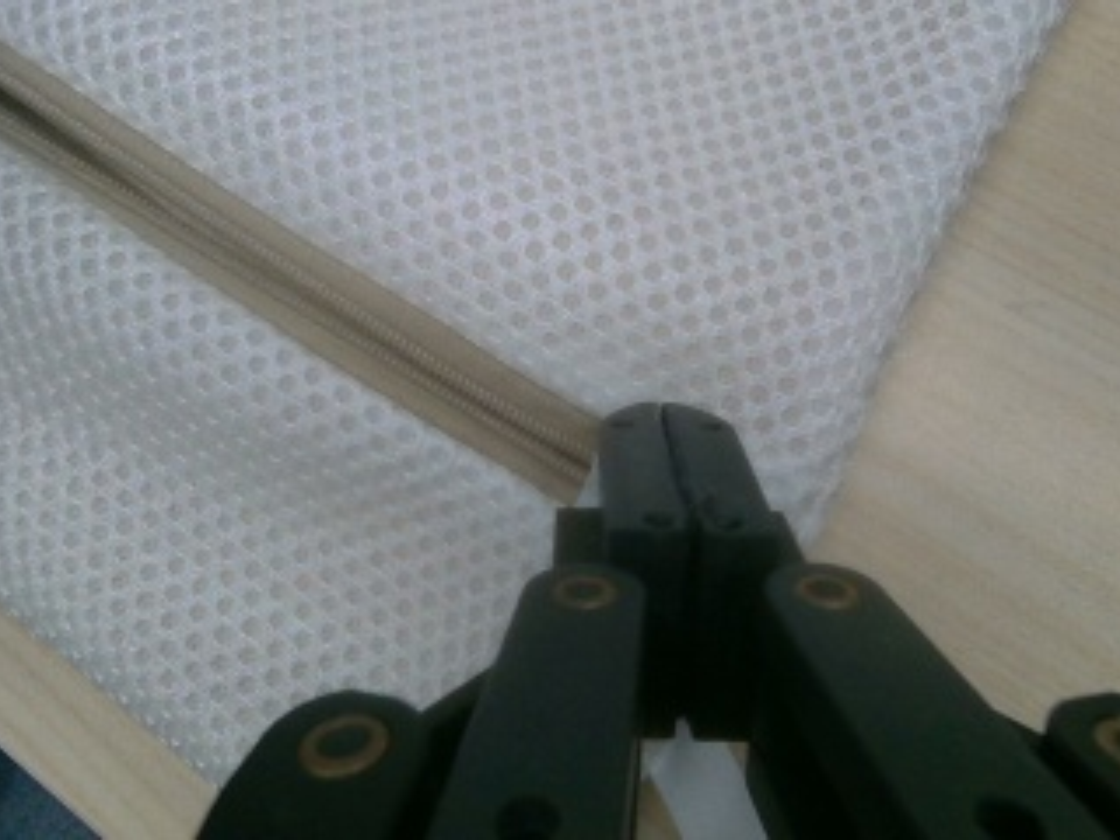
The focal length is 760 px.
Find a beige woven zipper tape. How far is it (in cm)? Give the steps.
Position in the image: (285, 278)
Edge pixels: (198, 271), (243, 200)
Span in pixels = √((243 - 198)² + (271 - 200)²) = 84 px
Real span ≈ 1.2 cm
Distance = focal length · real span / span in pixels = 760 · 1.2 / 84 = 10.9 cm
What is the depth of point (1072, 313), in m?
0.111
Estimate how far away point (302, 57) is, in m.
0.113
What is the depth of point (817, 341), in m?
0.094
